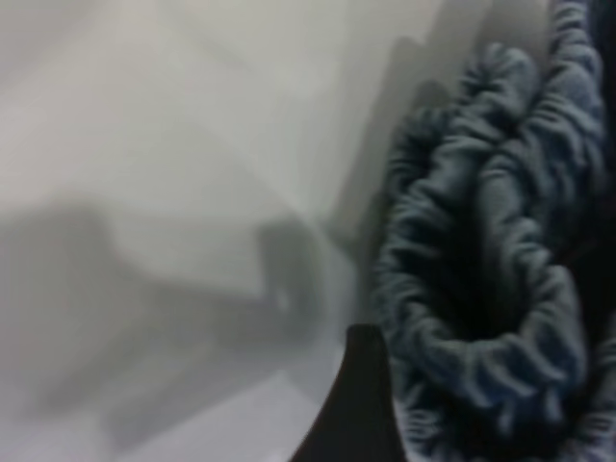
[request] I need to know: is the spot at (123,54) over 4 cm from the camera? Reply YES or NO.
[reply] YES.
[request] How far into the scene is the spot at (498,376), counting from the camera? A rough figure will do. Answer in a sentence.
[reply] The spot at (498,376) sits about 10 cm away.
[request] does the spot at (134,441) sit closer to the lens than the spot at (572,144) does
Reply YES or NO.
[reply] YES.
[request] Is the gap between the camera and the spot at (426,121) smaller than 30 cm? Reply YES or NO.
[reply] YES.
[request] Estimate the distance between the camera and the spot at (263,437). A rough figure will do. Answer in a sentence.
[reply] Its depth is about 13 cm.
